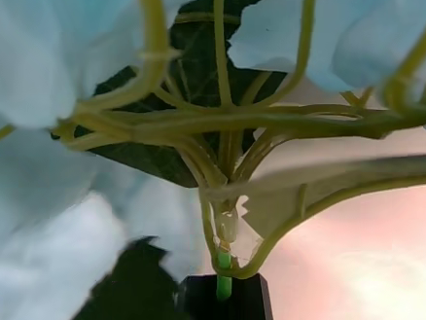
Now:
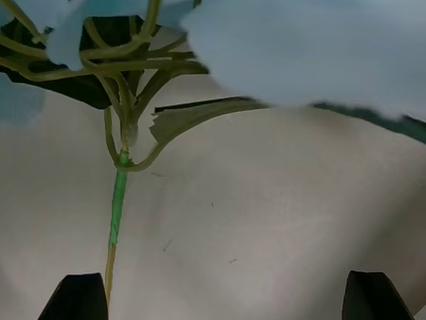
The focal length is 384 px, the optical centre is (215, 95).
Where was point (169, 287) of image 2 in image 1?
out of view
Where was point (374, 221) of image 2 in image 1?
out of view
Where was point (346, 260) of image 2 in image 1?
out of view
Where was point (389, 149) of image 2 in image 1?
out of view
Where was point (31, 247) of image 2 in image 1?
out of view
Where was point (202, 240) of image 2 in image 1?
out of view
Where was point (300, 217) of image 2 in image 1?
out of view
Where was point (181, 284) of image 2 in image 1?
out of view
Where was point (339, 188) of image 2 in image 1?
out of view
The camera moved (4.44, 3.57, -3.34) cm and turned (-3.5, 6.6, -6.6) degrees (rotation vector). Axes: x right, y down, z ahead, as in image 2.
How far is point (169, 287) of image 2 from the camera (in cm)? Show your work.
Same point in image 1: out of view, so can't triangulate
Depth by eye ≈ 17.0 cm
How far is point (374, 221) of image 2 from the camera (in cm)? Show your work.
Same point in image 1: out of view, so can't triangulate
Depth by eye ≈ 14.5 cm
